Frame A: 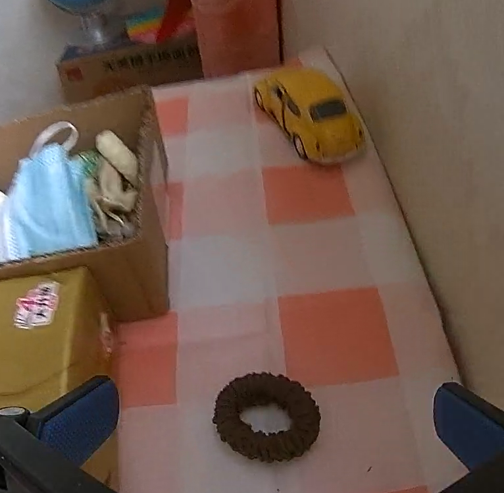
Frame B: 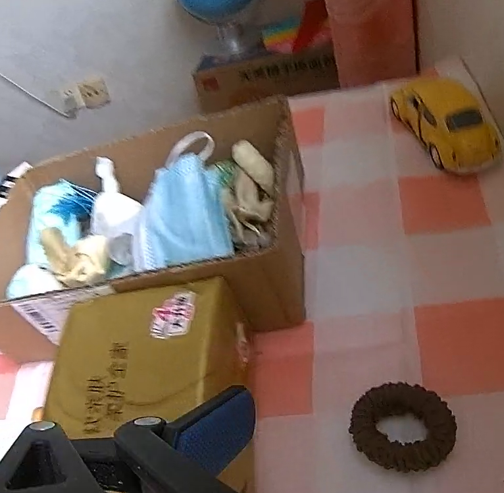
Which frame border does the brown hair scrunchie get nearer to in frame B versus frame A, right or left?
right
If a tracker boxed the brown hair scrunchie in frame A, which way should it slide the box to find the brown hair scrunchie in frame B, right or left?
right
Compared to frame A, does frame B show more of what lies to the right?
no
